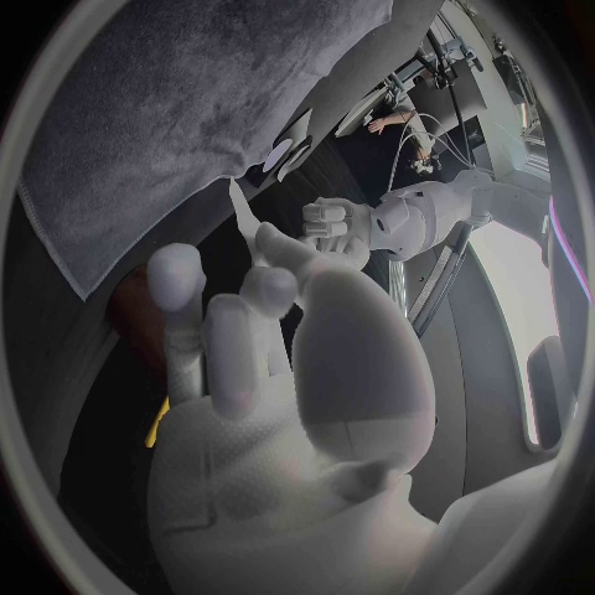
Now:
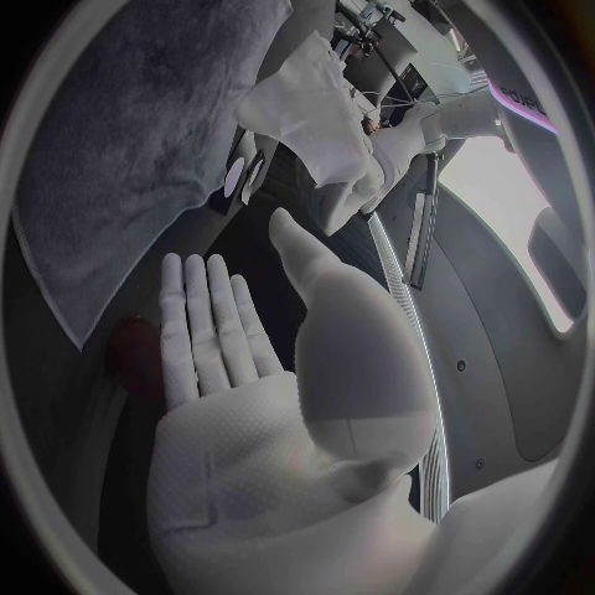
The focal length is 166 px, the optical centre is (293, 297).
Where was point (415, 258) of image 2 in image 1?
[425, 305]
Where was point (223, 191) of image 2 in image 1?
[263, 166]
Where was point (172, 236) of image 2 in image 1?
[201, 199]
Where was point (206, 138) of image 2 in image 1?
[262, 112]
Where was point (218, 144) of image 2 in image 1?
[272, 121]
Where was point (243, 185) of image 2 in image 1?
[283, 163]
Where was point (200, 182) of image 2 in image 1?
[243, 155]
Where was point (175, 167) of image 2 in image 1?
[222, 135]
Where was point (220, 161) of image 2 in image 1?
[268, 138]
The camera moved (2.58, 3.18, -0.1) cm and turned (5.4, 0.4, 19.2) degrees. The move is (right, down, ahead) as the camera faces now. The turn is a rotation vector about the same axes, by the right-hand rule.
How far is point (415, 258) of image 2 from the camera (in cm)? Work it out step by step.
Match in image 1: (425, 305)
Lens distortion: too large to triangulate
Estimated depth ≈ 64.6 cm
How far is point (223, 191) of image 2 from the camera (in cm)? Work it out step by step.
Match in image 1: (263, 166)
Lens distortion: too large to triangulate
Estimated depth ≈ 32.5 cm
